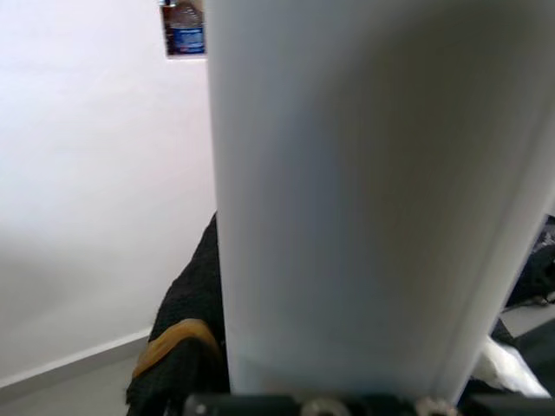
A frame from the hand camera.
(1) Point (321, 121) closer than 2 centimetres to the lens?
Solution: nope
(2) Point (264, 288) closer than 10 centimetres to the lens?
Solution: yep
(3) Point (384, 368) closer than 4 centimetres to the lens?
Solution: nope
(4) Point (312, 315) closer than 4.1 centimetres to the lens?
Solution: nope
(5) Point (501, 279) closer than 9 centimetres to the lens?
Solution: yep
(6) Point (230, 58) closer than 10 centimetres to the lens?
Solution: yep
